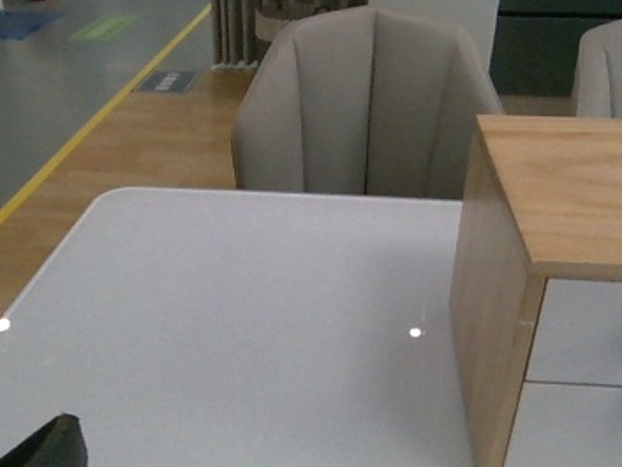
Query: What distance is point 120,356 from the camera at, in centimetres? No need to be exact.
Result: ~67 centimetres
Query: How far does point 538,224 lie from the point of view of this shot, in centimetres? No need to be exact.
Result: ~45 centimetres
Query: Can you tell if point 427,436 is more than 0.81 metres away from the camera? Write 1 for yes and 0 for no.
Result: 0
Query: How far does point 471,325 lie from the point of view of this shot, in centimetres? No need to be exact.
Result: ~60 centimetres
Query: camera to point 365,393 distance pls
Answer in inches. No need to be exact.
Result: ~25 inches
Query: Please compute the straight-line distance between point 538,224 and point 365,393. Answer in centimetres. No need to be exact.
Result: ~25 centimetres
